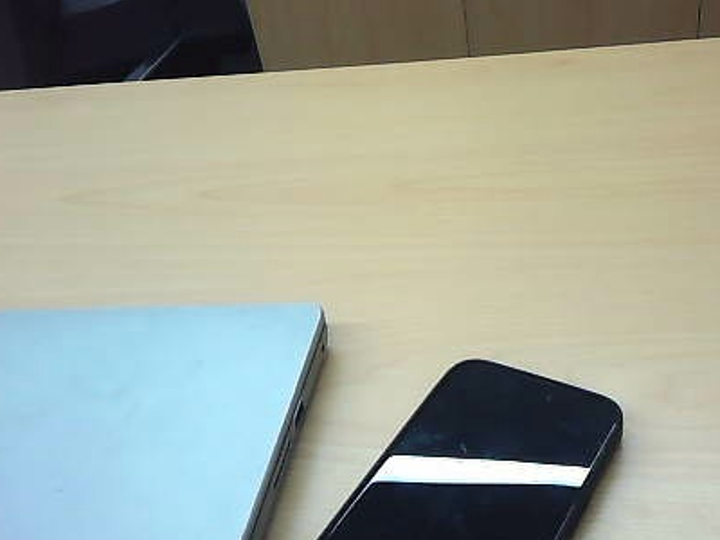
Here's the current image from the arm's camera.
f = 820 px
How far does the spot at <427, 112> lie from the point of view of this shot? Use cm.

~62 cm.

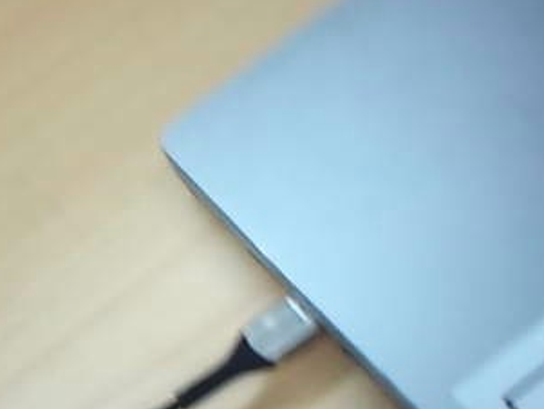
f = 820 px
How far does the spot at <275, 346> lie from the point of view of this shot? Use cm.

~21 cm.

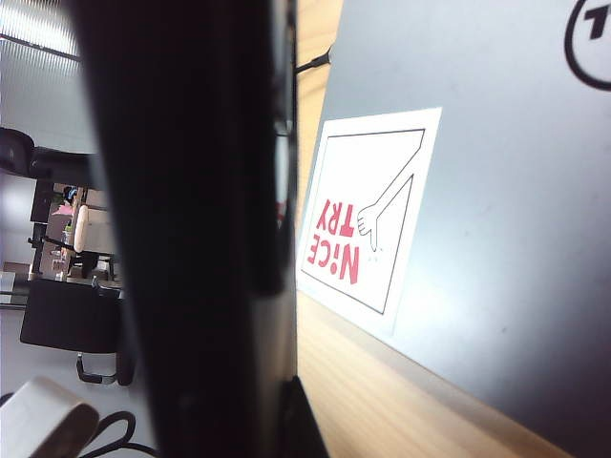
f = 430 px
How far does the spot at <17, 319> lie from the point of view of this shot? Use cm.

~319 cm.

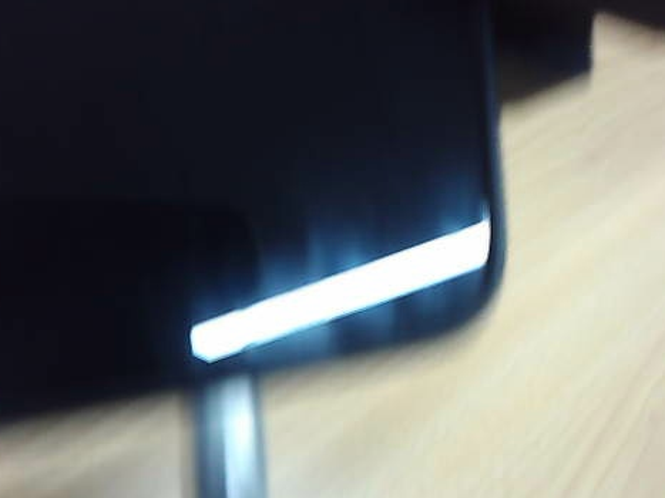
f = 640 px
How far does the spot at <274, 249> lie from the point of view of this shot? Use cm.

~8 cm.

